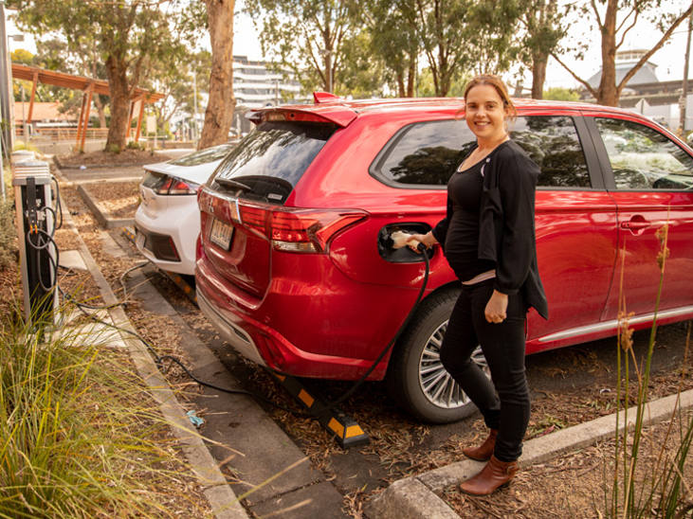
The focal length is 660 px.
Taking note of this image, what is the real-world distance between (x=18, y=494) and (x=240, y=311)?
5.70 feet

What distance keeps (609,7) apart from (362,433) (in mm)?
16781

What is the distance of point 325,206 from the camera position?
3.43 m

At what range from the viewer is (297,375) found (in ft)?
11.8

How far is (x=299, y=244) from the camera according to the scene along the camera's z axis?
342 centimetres

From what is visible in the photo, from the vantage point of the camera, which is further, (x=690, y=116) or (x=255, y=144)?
(x=690, y=116)

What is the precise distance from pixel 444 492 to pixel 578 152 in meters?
2.48

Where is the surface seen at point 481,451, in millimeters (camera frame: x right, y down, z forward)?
(675, 962, 3292)

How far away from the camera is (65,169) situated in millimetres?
23377

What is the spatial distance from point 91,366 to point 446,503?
1789 millimetres

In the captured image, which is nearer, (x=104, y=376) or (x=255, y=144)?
(x=104, y=376)

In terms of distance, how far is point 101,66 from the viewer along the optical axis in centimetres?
5579

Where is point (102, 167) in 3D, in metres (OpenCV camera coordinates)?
(-8.71, -3.30, 23.59)

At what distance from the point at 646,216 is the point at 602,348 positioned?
140 cm

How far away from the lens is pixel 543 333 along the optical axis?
4.19 m

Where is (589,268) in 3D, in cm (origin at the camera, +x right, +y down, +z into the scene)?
(155, 6, 418)

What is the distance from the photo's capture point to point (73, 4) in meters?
18.0

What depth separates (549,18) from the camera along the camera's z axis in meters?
19.2

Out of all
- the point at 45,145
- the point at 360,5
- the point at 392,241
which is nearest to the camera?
the point at 392,241

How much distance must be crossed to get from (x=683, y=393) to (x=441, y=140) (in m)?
2.14

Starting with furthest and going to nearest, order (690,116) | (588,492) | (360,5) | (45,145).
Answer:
(690,116) → (45,145) → (360,5) → (588,492)

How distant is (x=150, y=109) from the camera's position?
70.5m

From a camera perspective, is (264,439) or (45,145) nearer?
(264,439)
